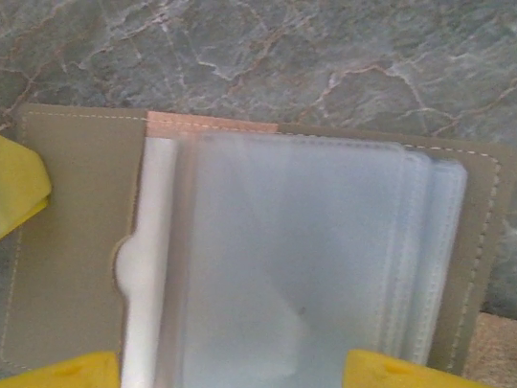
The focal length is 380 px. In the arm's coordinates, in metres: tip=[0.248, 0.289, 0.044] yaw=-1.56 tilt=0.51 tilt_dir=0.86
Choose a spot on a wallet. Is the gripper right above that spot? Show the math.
Wallet: pixel (230, 253)
Going straight down, the gripper lands at: (248, 346)
Offset right in the image ≈ -0.006 m
Offset up in the image ≈ 0.026 m
Image right, in the arm's axes = (cos(yaw), sin(yaw)) = (cos(-1.56), sin(-1.56)) = (0.011, -1.000)
Image up, in the arm's axes = (-sin(yaw), cos(yaw)) = (1.000, 0.011)
Move = offset right * image right + offset up * image up = -0.006 * (0.011, -1.000) + 0.026 * (1.000, 0.011) = (0.026, 0.006) m
New position = tip + move = (0.248, 0.289) + (0.026, 0.006) = (0.274, 0.295) m
Distance to move = sqrt(0.026^2 + 0.006^2) = 0.027 m
Lined up (within 0.02 m)? 0.027 >= 0.02, so no
